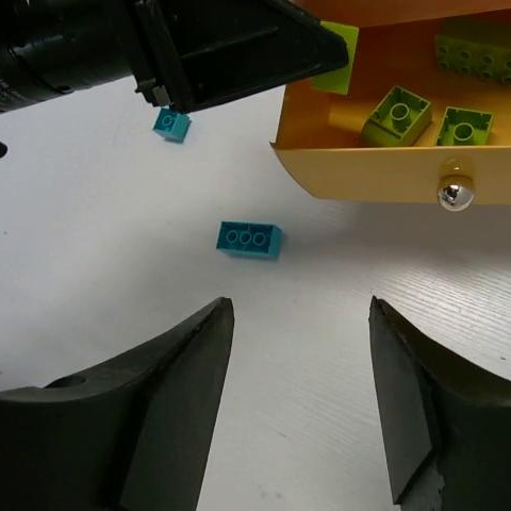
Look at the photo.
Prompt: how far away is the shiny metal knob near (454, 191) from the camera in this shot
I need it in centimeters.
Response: ~24.7 cm

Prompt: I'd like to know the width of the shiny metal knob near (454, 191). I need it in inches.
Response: ~0.8 in

